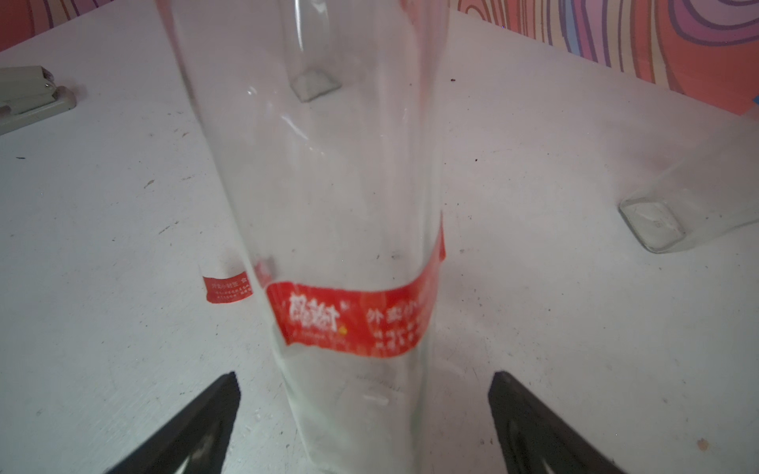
Distance from the claw tips to the red label at [230, 290] is estimated at 158 millimetres.
